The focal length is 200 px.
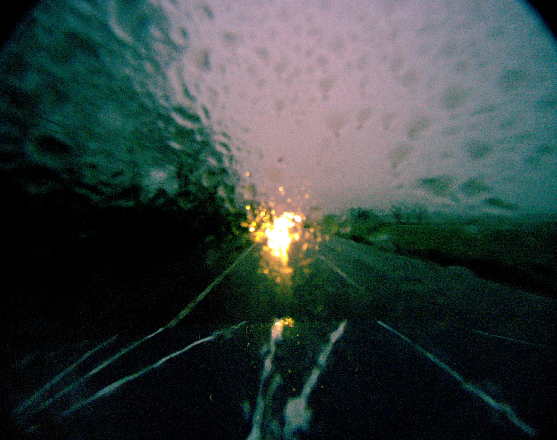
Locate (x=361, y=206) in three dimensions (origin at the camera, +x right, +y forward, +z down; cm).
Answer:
(102, 243, -19)

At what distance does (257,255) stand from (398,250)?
8294mm

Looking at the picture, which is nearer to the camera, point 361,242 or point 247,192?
point 361,242

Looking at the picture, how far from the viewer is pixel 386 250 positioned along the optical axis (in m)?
10.9

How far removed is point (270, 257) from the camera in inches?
346

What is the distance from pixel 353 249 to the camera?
1099 cm

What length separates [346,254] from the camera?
918 centimetres

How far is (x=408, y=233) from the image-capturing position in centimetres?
3769

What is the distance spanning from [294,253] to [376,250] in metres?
4.61

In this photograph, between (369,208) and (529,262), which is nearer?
(369,208)

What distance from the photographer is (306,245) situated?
1219cm

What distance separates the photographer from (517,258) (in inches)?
588

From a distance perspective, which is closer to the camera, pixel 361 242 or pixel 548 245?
pixel 361 242

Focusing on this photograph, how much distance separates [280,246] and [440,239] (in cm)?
2840

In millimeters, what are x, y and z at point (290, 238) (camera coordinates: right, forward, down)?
(999, 17197, 1440)

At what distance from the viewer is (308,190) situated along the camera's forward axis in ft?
9.13

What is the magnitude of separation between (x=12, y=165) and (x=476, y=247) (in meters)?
34.0

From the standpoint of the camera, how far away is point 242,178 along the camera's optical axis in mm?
26257

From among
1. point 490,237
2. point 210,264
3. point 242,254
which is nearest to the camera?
point 210,264

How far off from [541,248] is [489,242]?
4.57 m

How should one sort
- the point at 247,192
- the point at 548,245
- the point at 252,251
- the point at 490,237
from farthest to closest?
1. the point at 247,192
2. the point at 490,237
3. the point at 548,245
4. the point at 252,251

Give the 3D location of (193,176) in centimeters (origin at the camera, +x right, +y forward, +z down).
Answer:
(-1012, 2298, -539)

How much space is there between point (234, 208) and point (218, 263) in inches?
756
